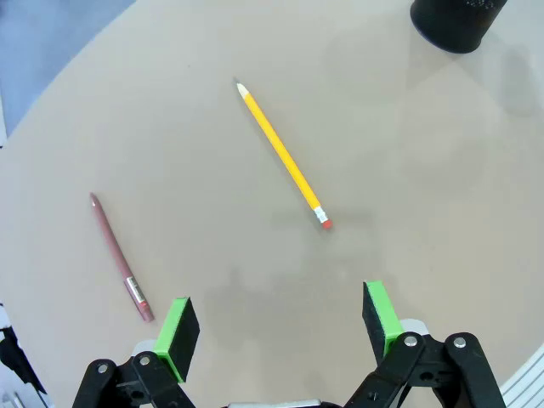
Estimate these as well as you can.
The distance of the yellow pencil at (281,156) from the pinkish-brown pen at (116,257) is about 18.4 centimetres.
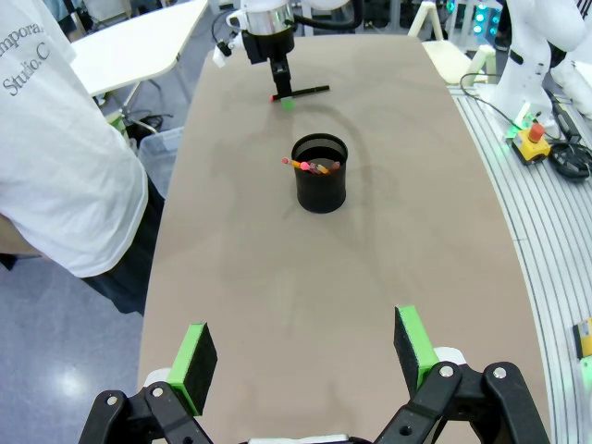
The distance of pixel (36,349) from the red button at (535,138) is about 235.3 centimetres.
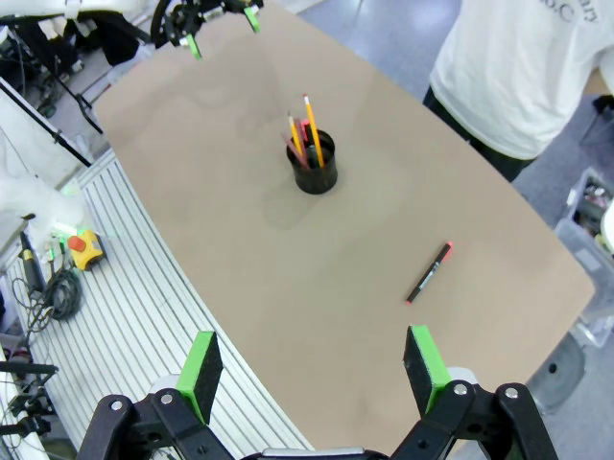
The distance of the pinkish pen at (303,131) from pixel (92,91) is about 244.2 centimetres.
